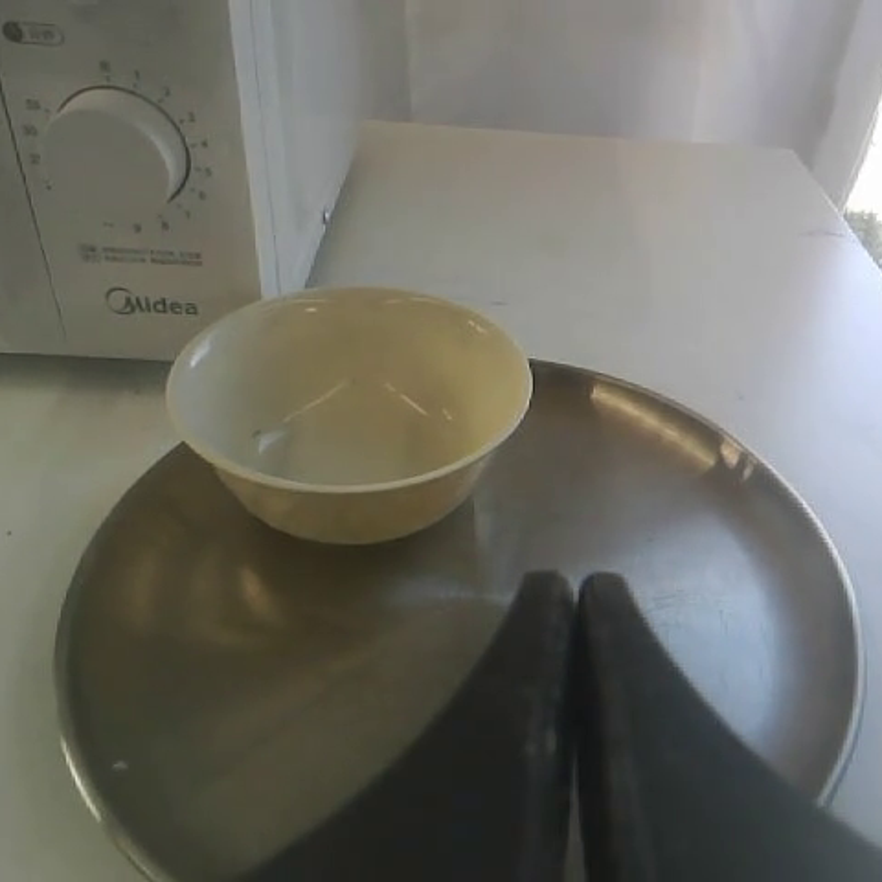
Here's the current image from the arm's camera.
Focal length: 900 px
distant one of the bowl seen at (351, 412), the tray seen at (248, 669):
the bowl
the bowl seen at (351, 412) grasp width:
115mm
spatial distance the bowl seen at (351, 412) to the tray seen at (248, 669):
125mm
